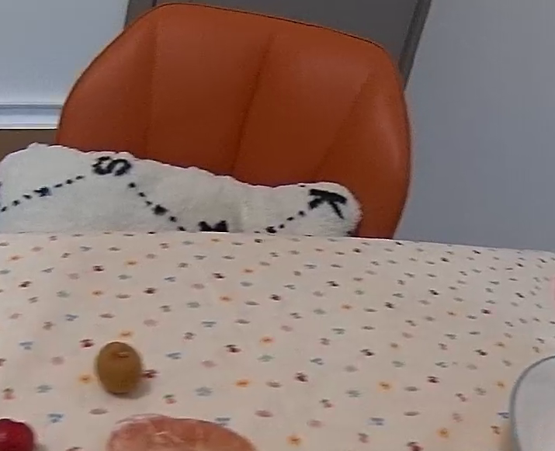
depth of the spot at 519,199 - 1.3 m
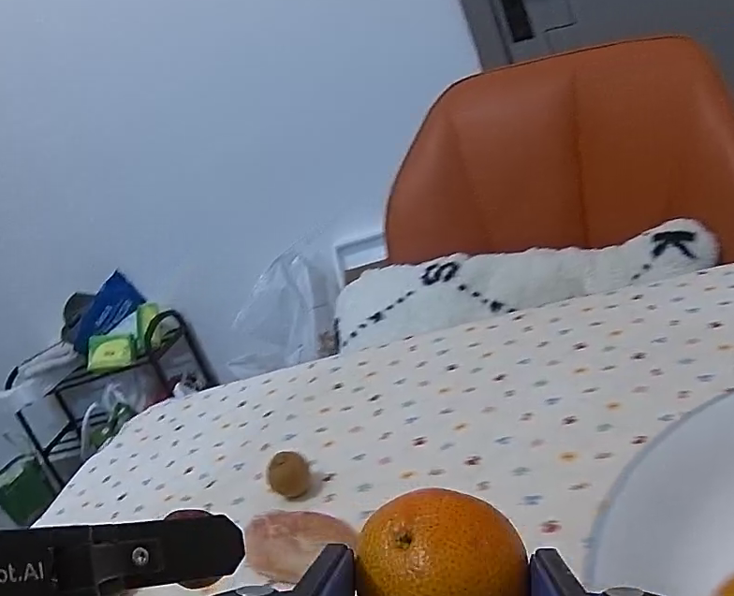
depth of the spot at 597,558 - 0.2 m
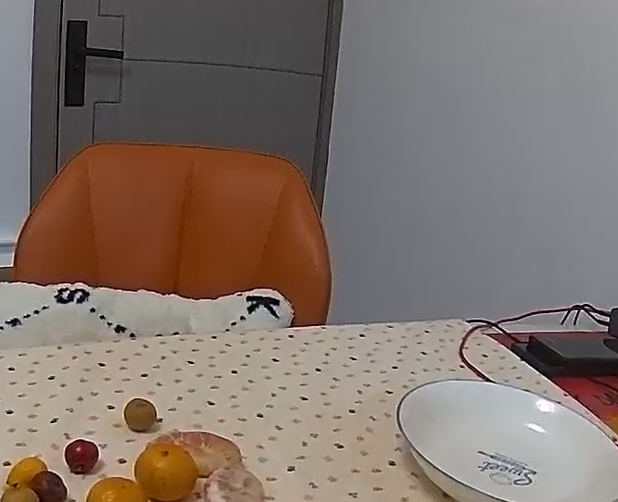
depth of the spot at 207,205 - 1.1 m
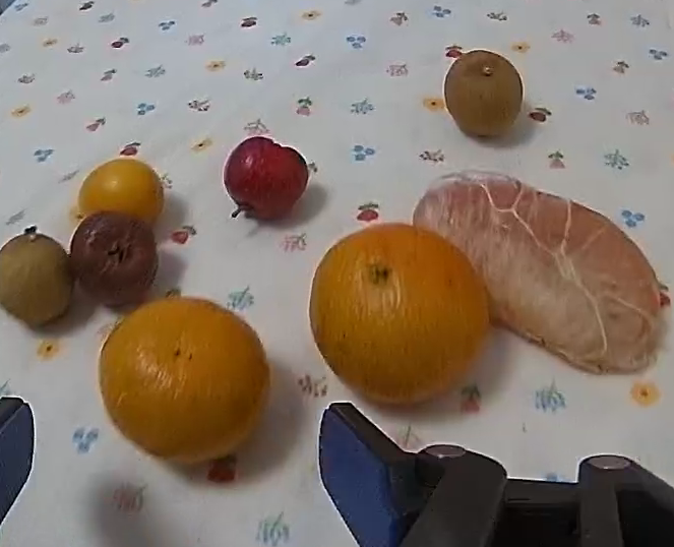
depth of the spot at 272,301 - 0.2 m
